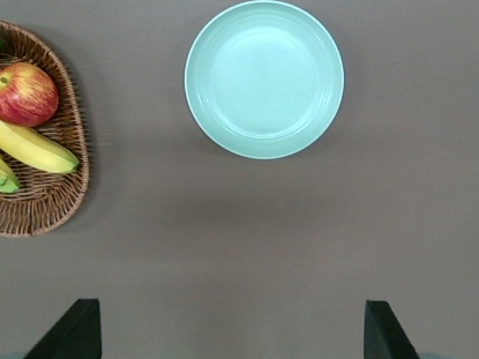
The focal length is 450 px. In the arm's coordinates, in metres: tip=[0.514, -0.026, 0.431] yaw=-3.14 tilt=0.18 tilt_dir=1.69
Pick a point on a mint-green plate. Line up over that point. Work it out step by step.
Mint-green plate: pixel (264, 66)
Where the gripper would land: (246, 101)
Error right in the image ≈ 0.024 m
Error up in the image ≈ 0.045 m
Image right, in the arm's axes = (cos(yaw), sin(yaw)) = (cos(-3.14), sin(-3.14)) = (-1.000, -0.002)
Image up, in the arm's axes = (-sin(yaw), cos(yaw)) = (0.002, -1.000)
Move = error right × image right + error up × image up = 0.024 × (-1.000, -0.002) + 0.045 × (0.002, -1.000) = (-0.024, -0.045) m
Target = tip + move = (0.514, -0.026) + (-0.024, -0.045) = (0.490, -0.071) m
Distance to move = √((-0.024)² + (-0.045)²) = 0.051 m
Lined up before moving (within 0.02 m)? 0.051 ≥ 0.02, so no
